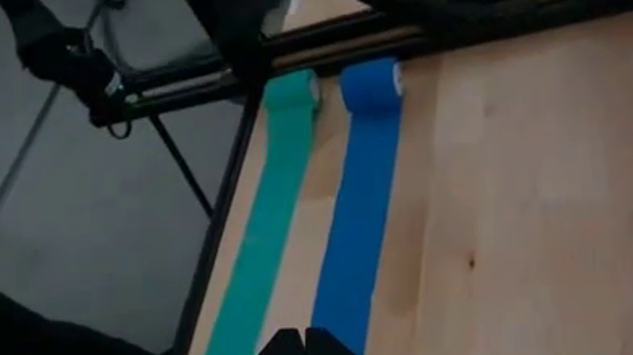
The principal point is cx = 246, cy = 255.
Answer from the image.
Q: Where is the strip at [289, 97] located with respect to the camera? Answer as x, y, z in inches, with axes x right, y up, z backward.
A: [1.7, 6.5, -21.6]
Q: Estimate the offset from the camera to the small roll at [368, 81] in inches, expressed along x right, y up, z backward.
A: [4.7, 6.8, -20.3]
